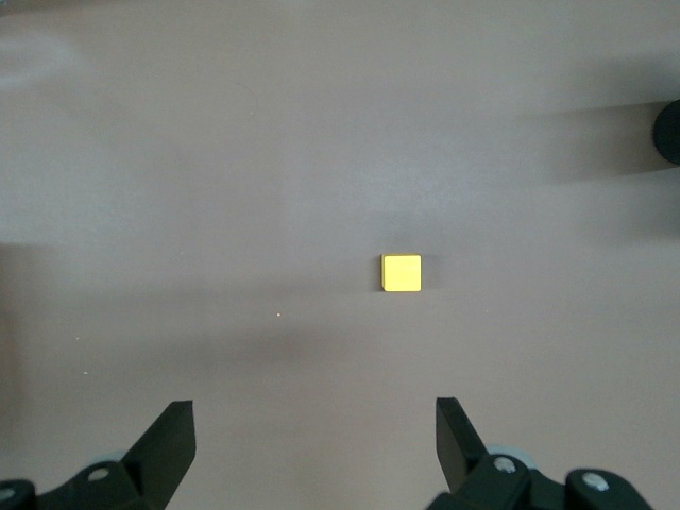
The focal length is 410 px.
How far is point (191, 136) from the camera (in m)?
0.601
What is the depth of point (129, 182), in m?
0.607
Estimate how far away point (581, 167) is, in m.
0.592
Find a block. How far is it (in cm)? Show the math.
Pixel: (402, 272)
Edge pixels: (380, 273), (421, 273)
Span in pixels = 421 - 380 = 41 px
Physical span ≈ 5.5 cm
Depth = focal length × physical span / span in pixels = 410 × 5.5 / 41 = 55.0 cm
